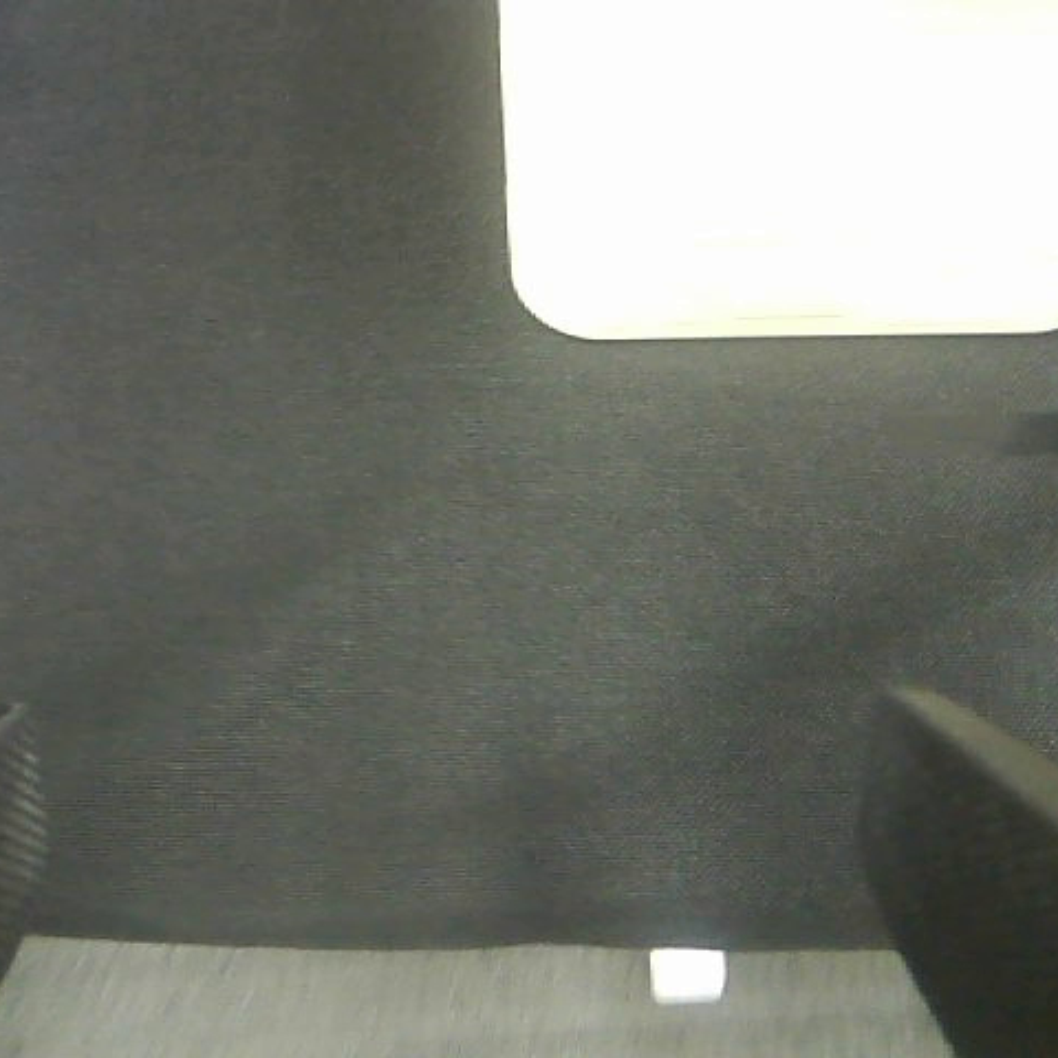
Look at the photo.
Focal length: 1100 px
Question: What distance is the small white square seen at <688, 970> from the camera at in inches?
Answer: around 11.8 inches

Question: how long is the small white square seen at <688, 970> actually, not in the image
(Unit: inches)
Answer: around 0.8 inches

